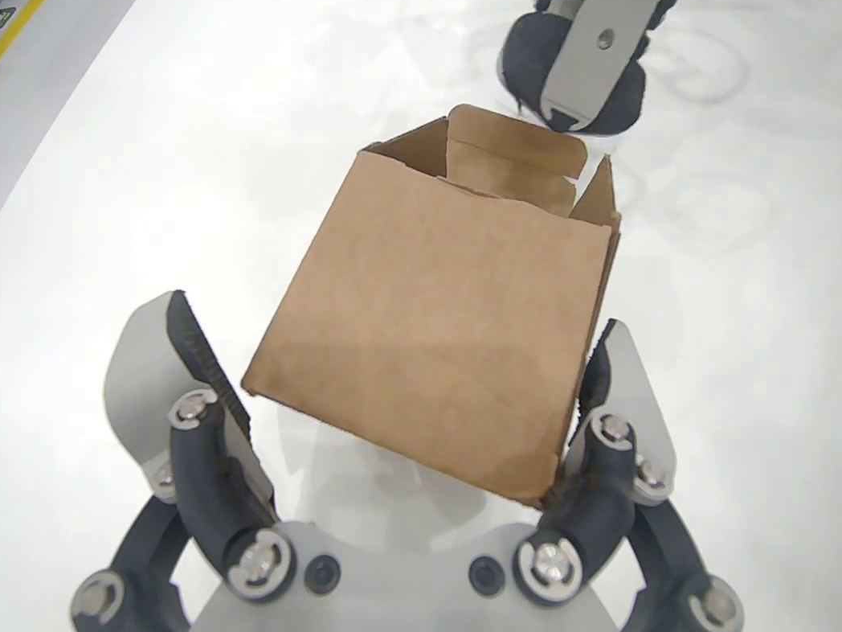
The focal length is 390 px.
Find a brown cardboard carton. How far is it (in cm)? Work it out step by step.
Pixel: (434, 322)
Edge pixels: (319, 228), (589, 338)
Size in the image = √((589 - 319)² + (338 - 228)²) = 292 px
Actual size ≈ 8.1 cm
Depth = focal length × actual size / size in the image = 390 × 8.1 / 292 = 10.8 cm
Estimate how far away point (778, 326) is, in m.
0.180
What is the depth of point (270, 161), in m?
0.223
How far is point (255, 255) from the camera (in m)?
0.202
